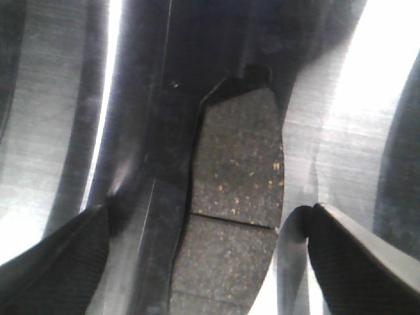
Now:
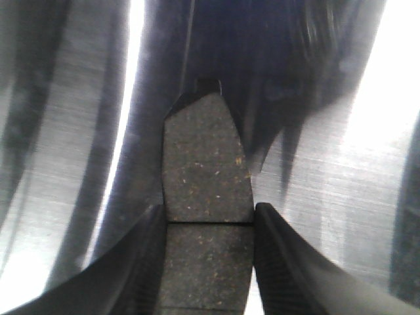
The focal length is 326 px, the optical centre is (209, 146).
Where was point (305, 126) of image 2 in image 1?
[296, 80]
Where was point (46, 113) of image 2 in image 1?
out of view
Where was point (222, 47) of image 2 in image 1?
out of view
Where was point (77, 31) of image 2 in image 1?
out of view
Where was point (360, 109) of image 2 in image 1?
[359, 59]
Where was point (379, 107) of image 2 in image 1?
[380, 57]
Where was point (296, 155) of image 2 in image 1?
[285, 114]
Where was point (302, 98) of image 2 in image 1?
[294, 46]
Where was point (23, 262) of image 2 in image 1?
out of view
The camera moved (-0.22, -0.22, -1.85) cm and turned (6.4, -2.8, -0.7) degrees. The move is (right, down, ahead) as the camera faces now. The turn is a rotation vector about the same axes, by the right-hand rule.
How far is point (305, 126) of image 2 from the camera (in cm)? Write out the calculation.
Same point in image 1: (296, 80)
Lens distortion: small
Corrected for the turn = (296, 80) rotated by (-6.4, 2.8, 0.7) degrees = (312, 118)
Parallax in y = 118 - 126 = -8 px, too small to triangulate
Estimated depth ≈ 15.3 cm
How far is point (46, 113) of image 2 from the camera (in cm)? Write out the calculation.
Same point in image 1: out of view, so can't triangulate
Estimated depth ≈ 15.5 cm
